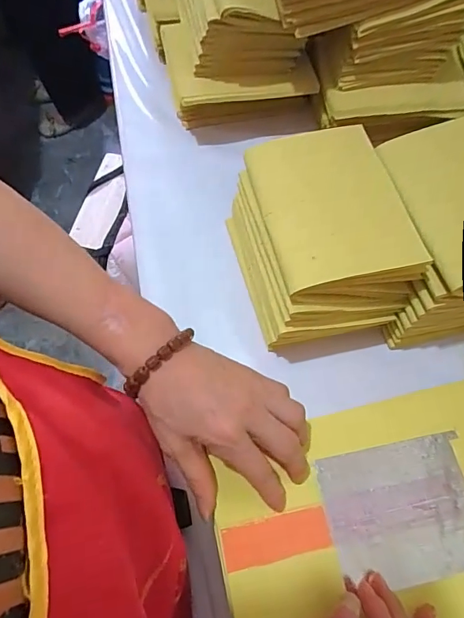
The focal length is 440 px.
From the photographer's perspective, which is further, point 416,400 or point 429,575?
point 416,400

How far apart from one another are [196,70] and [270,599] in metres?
0.504

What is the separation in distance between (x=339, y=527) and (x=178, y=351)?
165 millimetres

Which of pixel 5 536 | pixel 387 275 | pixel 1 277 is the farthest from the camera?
pixel 387 275

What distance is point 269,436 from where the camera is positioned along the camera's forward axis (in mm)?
282

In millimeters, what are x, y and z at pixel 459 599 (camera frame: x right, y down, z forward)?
(152, 194, 295)

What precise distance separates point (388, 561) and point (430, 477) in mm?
67

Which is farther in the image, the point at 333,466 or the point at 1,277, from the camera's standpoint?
the point at 333,466

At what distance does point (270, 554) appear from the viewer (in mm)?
293

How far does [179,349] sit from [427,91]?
1.425 feet

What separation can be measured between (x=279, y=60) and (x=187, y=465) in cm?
44.9

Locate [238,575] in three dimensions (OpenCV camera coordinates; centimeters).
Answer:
(0.4, 17.1, 28.2)

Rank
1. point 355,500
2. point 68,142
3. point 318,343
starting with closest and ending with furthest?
point 355,500 < point 318,343 < point 68,142

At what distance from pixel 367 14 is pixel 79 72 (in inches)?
63.96

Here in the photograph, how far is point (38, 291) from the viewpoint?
0.285 m

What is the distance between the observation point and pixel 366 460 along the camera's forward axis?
0.326m

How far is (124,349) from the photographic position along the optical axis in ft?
0.946

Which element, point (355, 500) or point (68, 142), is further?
point (68, 142)

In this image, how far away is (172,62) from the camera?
0.507 metres

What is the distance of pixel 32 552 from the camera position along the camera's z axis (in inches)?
5.25

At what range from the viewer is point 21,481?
0.453 feet

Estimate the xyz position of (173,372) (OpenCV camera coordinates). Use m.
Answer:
(-0.038, 0.041, 0.283)

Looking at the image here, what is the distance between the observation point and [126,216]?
0.735m
